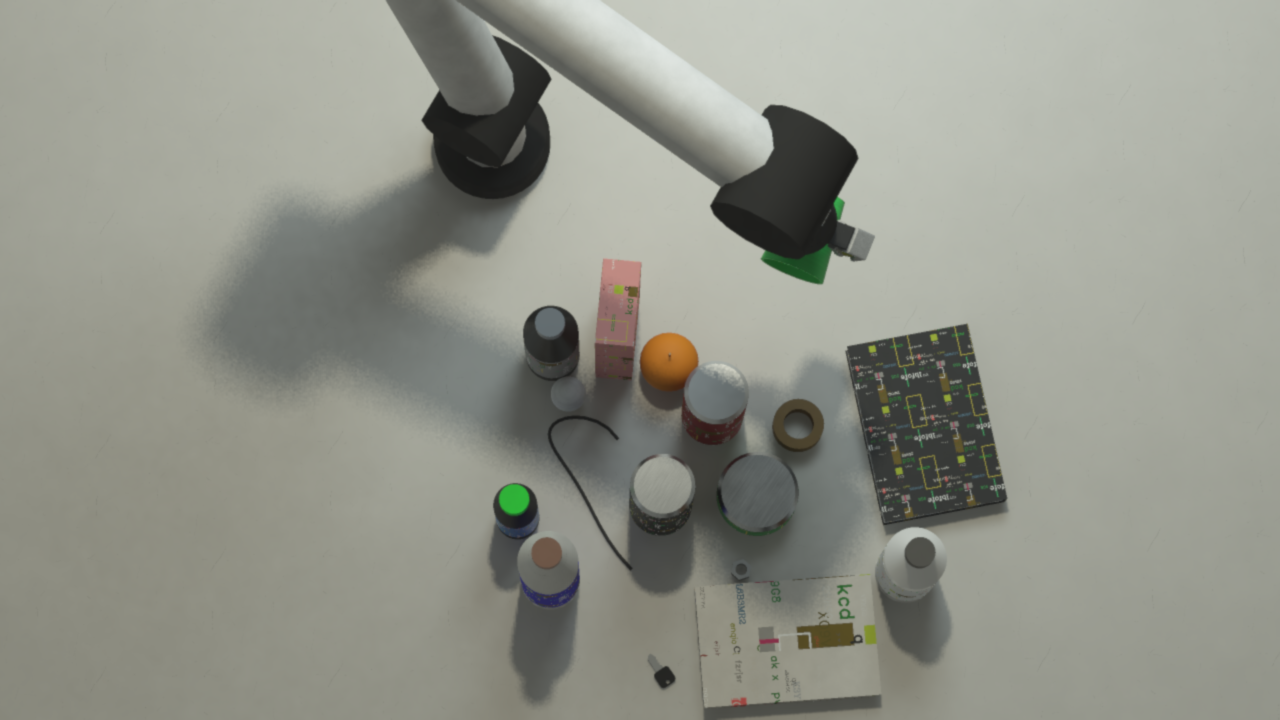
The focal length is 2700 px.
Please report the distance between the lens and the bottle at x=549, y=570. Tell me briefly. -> Around 2.65 meters.
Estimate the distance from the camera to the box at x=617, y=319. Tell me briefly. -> 2.72 meters, roughly.
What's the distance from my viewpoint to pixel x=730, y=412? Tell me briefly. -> 2.74 meters.
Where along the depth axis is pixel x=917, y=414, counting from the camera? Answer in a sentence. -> It's about 2.85 meters away.
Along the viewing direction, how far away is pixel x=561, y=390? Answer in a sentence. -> It's about 2.83 meters away.
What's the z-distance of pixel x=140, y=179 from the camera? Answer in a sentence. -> I'd say 2.92 meters.
